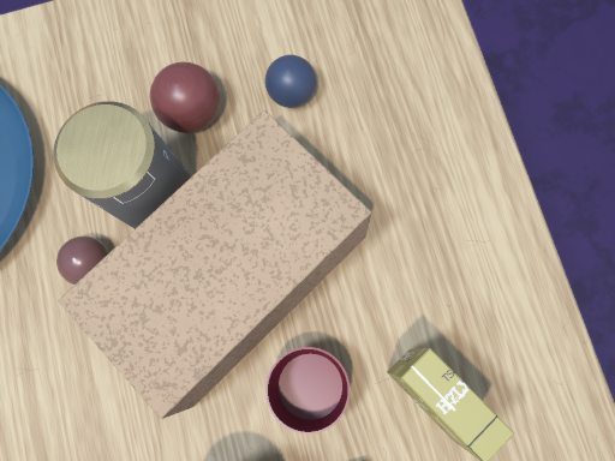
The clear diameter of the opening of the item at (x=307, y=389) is 2.2 inches.
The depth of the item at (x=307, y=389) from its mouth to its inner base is 1.8 inches.
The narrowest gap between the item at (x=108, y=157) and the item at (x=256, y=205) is 0.4 inches.
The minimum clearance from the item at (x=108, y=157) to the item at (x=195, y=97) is 0.8 inches.
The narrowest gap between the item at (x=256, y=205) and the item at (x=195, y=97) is 1.9 inches.
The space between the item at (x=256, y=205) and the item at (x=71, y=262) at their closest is 0.7 inches.
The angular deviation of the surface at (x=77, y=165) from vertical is 90 degrees.
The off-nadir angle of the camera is 12 degrees.
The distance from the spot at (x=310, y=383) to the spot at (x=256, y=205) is 6.0 inches.
